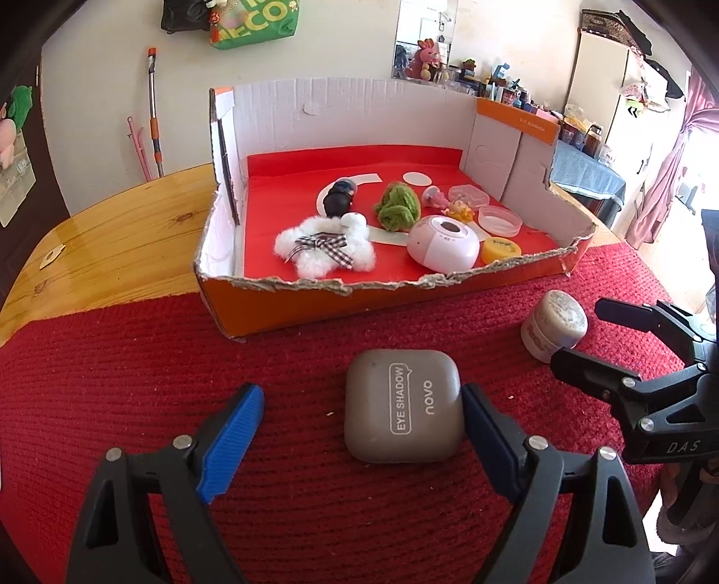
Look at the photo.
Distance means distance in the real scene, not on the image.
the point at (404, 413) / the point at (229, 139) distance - 22.9 cm
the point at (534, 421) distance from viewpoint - 11.3 cm
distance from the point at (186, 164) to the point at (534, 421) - 140.2 cm
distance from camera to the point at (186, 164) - 93.5 cm
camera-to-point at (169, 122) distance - 74.6 cm
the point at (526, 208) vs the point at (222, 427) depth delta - 15.3 cm
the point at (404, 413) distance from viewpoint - 9.7 cm
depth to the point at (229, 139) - 17.3 cm
